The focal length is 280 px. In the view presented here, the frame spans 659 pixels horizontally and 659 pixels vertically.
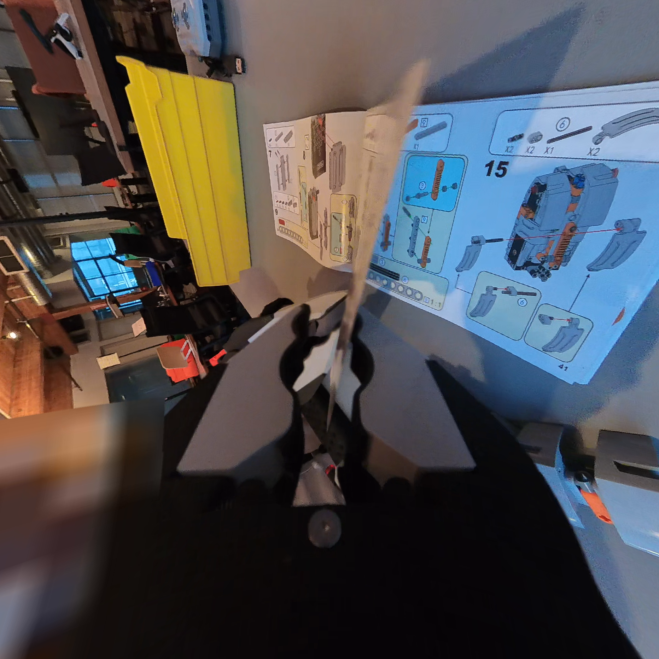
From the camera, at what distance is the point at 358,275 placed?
0.12 metres

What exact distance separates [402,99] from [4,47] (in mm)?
7534

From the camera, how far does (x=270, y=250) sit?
17.30 inches

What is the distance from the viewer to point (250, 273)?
560 millimetres

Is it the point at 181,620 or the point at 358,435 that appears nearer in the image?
the point at 181,620

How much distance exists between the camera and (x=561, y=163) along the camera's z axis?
0.13m

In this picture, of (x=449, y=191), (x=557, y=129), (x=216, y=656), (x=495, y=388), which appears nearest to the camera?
(x=216, y=656)

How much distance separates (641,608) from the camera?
161mm

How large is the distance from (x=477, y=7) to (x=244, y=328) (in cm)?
24.1

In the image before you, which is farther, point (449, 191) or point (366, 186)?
point (366, 186)

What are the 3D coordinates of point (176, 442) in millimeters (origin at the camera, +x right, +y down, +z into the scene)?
(-37, 27, 69)

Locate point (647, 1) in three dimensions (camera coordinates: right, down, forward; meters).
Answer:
(0.109, -0.113, 0.099)

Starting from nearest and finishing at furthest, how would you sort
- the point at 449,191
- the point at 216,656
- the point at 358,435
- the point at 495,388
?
the point at 216,656
the point at 358,435
the point at 449,191
the point at 495,388

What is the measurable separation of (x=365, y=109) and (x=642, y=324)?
21.2cm

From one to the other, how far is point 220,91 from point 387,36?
27.5 cm

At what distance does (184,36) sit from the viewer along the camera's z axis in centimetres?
35.8

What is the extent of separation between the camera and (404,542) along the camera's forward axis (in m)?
0.05

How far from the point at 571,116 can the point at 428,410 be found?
14.3 centimetres

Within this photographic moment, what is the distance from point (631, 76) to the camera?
0.11 metres

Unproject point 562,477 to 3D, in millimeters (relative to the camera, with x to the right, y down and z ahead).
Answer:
(128, 81, 157)

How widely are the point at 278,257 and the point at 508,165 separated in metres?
0.32

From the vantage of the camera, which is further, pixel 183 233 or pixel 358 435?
pixel 183 233

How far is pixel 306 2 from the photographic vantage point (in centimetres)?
22.4
